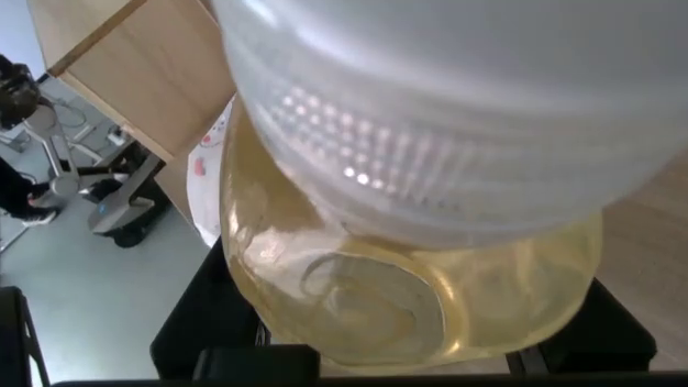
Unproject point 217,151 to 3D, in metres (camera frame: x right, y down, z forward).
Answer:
(-0.183, -0.061, 0.518)

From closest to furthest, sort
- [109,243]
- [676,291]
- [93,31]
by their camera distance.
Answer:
1. [676,291]
2. [93,31]
3. [109,243]

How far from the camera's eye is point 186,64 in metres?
0.762

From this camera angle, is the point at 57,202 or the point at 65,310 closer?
the point at 65,310

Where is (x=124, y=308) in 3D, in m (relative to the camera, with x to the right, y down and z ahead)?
(-1.009, 0.530, 1.638)

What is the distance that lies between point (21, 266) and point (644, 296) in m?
2.941

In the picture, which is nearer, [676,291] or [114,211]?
[676,291]

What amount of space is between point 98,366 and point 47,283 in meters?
0.810

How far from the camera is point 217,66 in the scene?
799 millimetres

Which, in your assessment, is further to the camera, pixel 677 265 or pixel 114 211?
pixel 114 211

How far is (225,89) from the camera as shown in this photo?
32.79 inches

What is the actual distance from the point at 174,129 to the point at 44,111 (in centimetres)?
116.1

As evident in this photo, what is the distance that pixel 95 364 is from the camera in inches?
59.80

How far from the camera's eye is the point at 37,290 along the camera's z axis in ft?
6.474

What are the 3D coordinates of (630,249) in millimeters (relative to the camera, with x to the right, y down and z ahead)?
(284, 55, 353)

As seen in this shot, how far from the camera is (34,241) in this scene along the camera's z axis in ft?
7.505

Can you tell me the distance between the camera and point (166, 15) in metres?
0.701

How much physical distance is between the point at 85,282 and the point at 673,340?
2.277 meters

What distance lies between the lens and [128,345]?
4.945ft

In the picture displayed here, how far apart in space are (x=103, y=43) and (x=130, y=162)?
1.420 m

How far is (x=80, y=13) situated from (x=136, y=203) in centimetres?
123.0

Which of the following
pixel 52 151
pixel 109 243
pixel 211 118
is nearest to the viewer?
pixel 211 118

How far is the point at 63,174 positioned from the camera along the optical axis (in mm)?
1597
